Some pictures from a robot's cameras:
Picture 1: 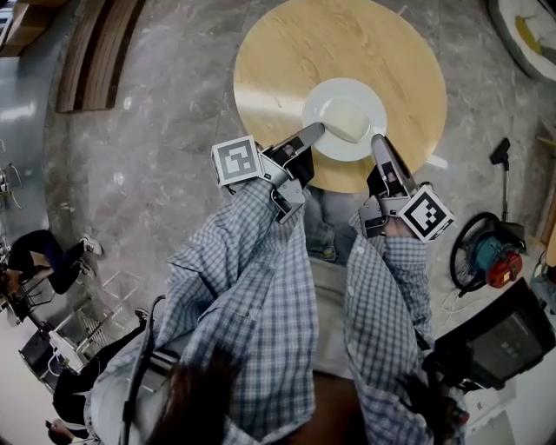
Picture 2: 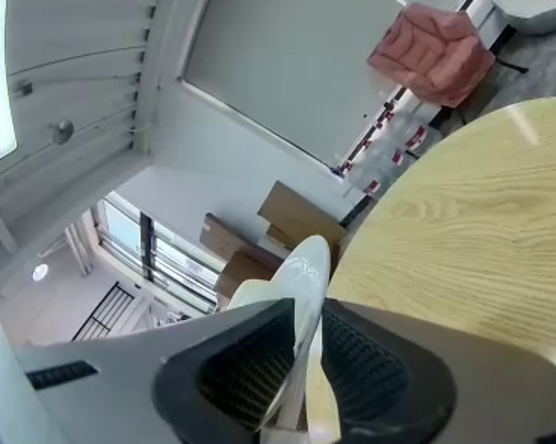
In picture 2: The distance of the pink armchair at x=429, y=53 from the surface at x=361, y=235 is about 164 cm.
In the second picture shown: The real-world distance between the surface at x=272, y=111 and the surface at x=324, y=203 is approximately 114 cm.
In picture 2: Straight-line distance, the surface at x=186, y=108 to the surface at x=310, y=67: 142 cm.
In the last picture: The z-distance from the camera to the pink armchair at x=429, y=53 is 115 cm.
